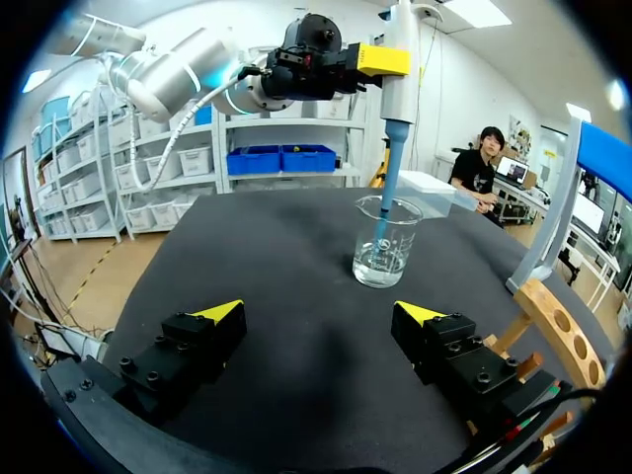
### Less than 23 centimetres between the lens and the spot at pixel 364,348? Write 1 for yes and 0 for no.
1

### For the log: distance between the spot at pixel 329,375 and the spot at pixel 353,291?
9.5 centimetres

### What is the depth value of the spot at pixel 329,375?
12.7 centimetres

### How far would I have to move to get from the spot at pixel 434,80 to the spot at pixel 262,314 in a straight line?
294.6 centimetres

